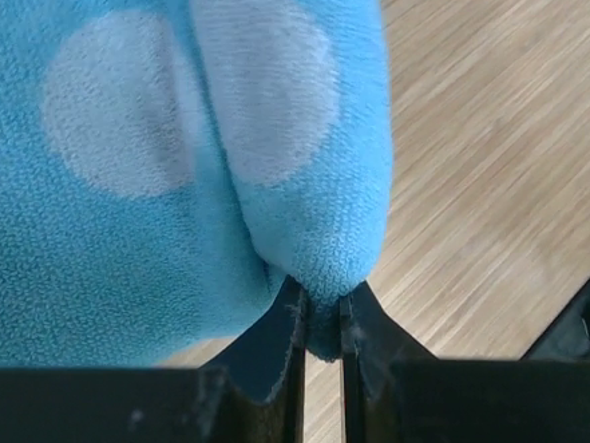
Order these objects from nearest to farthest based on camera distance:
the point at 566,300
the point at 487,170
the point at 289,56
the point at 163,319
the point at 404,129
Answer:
the point at 289,56
the point at 163,319
the point at 404,129
the point at 487,170
the point at 566,300

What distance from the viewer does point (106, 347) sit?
0.144 m

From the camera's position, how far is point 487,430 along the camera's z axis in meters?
0.030

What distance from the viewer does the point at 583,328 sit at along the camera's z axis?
30.2cm

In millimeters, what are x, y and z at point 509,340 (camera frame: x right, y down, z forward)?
(112, 63, 268)

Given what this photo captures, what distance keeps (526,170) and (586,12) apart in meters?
0.078

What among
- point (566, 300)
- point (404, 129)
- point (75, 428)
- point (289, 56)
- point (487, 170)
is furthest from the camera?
point (566, 300)

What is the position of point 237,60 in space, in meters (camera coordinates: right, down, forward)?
(-0.013, -0.037, 0.123)

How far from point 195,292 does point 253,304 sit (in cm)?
1.7

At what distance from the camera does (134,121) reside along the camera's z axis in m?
0.133

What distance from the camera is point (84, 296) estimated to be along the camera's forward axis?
0.138 meters

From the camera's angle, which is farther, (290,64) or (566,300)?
(566,300)

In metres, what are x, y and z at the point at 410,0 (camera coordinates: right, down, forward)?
(0.040, -0.077, 0.178)

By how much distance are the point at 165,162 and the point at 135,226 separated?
0.72 inches

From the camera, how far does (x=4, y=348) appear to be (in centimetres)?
13.3

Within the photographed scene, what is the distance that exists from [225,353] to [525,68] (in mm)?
194

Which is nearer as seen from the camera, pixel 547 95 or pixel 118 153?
pixel 118 153

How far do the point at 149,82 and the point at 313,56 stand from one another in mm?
43

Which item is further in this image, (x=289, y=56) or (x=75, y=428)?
(x=289, y=56)

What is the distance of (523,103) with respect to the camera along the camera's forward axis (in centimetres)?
22.4

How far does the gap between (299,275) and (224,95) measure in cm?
4.7

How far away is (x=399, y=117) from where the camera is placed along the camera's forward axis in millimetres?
190

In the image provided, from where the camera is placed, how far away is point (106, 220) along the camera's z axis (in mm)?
135
